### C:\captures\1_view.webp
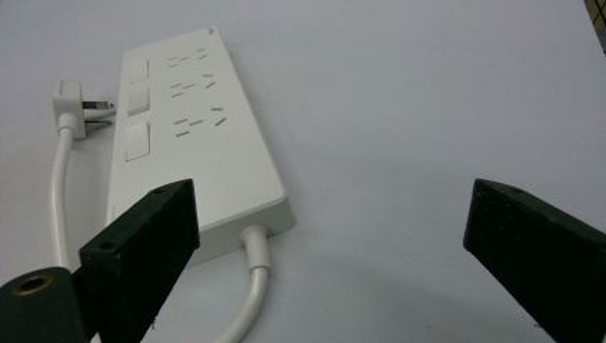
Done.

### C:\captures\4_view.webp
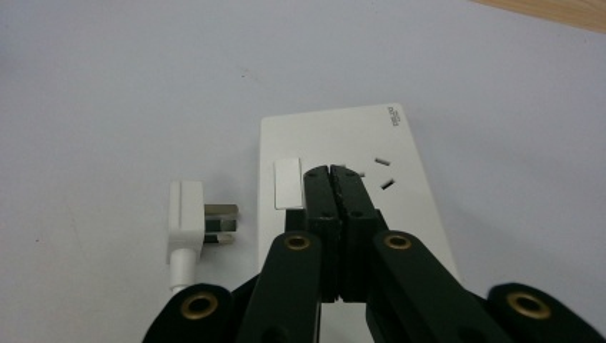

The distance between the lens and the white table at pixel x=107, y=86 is 256 millimeters.
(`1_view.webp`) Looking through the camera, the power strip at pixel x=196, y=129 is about 184 millimeters away.
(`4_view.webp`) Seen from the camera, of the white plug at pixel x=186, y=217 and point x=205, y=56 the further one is point x=205, y=56.
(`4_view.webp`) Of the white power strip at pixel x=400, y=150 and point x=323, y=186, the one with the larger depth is the white power strip at pixel x=400, y=150.
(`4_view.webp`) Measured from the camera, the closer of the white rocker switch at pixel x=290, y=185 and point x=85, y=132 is the white rocker switch at pixel x=290, y=185.
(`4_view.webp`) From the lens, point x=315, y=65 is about 245 millimeters away.
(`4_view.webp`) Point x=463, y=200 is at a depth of 171 millimeters.
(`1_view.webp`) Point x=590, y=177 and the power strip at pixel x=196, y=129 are 213 millimeters apart.
